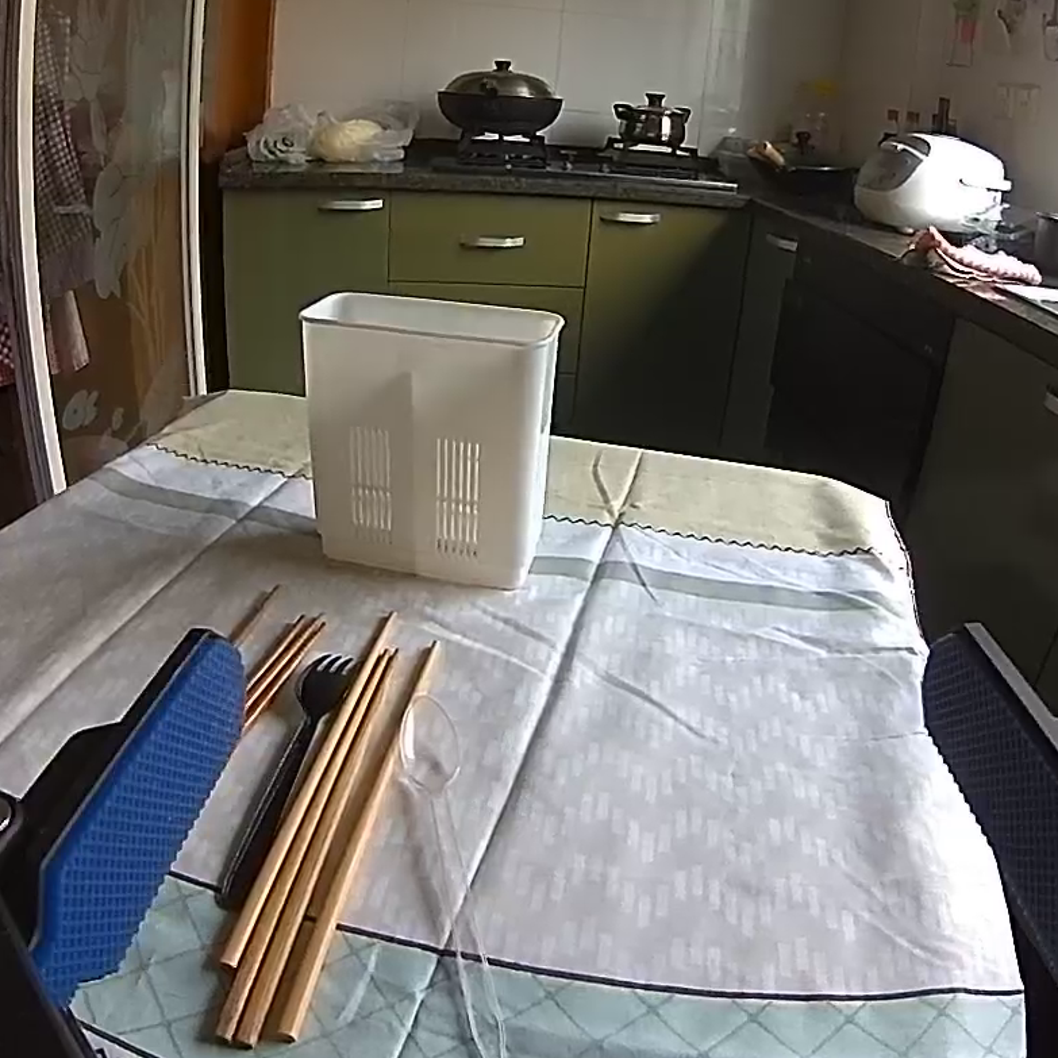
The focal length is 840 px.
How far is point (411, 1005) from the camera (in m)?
0.236
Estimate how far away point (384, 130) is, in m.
2.059
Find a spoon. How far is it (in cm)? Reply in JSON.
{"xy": [327, 676], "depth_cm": 39.1}
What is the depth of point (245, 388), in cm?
196.2
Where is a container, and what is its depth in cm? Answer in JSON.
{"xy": [426, 395], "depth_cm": 45.0}
